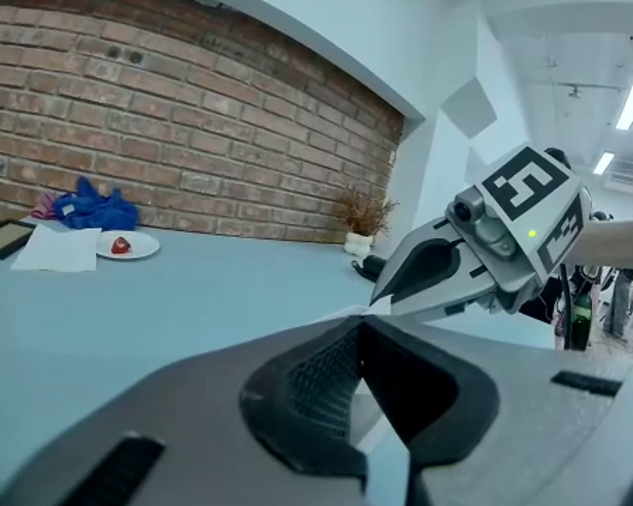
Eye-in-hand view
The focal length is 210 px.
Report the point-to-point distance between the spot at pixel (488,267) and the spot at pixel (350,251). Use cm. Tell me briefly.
roughly 67.4 cm
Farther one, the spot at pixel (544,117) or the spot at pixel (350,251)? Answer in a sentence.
I think the spot at pixel (544,117).
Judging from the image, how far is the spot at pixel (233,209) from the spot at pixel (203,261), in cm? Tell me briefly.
Somewhere around 25.0 cm.
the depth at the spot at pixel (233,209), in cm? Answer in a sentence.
It's roughly 66.0 cm from the lens.
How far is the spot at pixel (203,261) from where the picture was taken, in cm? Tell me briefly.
Looks like 46.4 cm.
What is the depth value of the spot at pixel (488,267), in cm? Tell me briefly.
13.3 cm from the camera.
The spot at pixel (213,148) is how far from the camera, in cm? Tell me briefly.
56.4 cm or so.
